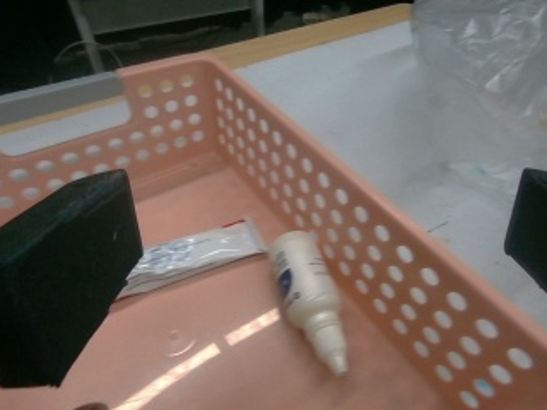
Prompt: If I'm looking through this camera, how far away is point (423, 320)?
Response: The depth is 0.175 m.

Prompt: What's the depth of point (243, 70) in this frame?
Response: It's about 0.428 m away.

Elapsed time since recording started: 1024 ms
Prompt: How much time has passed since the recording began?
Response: 1024 ms

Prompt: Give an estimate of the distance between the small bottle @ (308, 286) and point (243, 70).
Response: approx 0.305 m

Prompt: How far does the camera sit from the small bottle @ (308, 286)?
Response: 0.201 m or so.

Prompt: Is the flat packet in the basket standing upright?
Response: No, it's lying flat

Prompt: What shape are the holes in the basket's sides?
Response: Round

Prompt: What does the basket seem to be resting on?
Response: A white tabletop

